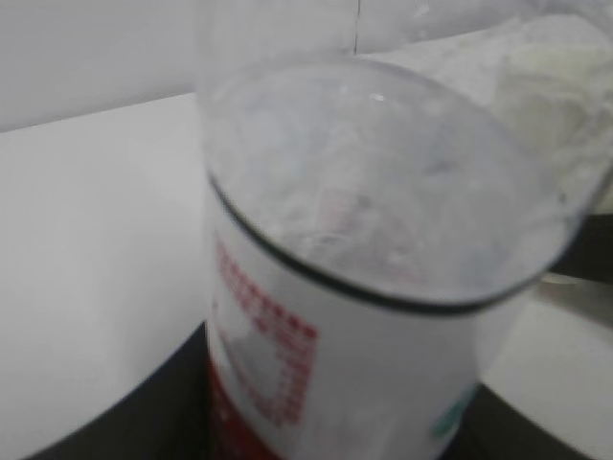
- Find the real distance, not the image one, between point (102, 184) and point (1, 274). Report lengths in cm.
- 8.2 cm
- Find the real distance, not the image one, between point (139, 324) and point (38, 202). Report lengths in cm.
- 10.9 cm
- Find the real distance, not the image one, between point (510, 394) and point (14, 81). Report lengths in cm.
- 37.3 cm
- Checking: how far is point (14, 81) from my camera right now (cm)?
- 34.3 cm
